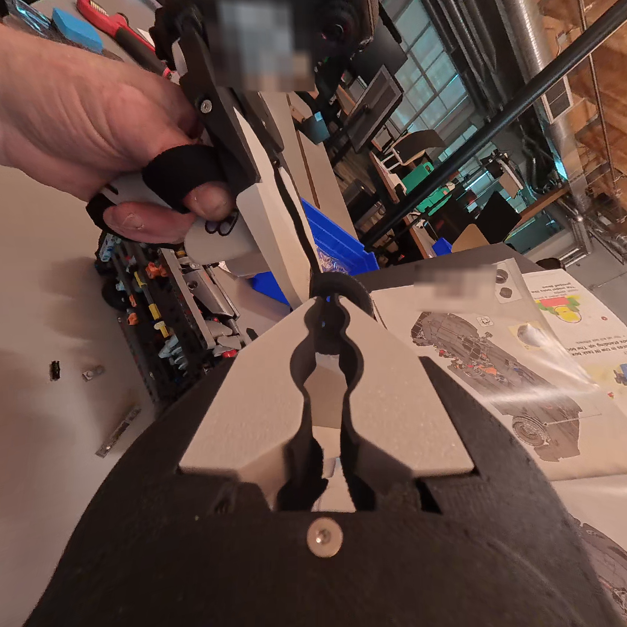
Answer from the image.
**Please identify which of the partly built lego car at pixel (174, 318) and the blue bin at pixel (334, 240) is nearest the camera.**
partly built lego car

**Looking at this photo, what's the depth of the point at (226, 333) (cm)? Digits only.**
27

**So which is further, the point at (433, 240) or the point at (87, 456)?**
point at (433, 240)

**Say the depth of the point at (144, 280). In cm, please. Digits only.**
31

